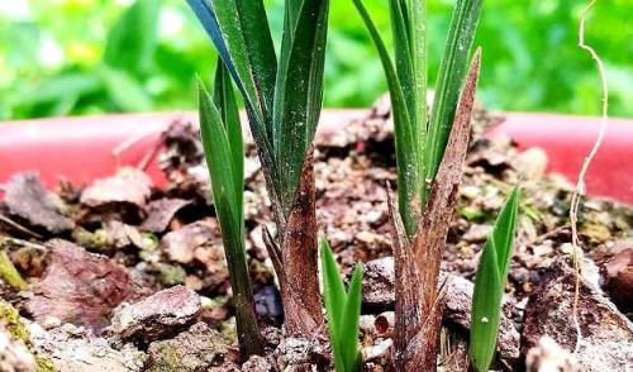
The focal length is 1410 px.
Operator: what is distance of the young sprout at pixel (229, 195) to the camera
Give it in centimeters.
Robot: approx. 42.7 cm
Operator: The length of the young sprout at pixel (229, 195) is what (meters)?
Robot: approx. 0.090 m
